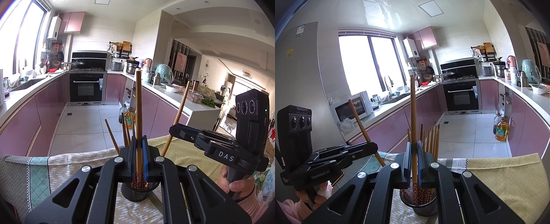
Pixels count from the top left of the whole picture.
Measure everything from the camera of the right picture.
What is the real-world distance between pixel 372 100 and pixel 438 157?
120.9cm

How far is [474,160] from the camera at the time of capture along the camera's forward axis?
28.2cm

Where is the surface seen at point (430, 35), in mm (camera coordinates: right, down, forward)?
(396, -1921, 1848)

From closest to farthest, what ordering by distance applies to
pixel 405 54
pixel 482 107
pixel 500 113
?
1. pixel 500 113
2. pixel 482 107
3. pixel 405 54

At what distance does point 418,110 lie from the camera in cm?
142.4

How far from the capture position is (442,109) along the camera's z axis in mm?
2251

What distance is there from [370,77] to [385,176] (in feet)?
5.69

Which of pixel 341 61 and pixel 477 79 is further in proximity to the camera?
pixel 477 79

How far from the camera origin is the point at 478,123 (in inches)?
63.91

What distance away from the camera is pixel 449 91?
2.05m

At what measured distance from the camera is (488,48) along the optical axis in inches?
58.46

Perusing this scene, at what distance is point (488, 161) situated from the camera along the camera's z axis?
0.26 metres

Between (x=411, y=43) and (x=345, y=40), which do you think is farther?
(x=411, y=43)

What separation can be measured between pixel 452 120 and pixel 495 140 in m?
1.01

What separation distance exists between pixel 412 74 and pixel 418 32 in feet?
3.81

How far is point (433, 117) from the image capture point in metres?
1.86

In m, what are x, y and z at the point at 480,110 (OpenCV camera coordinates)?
(1.401, -0.184, 1.864)
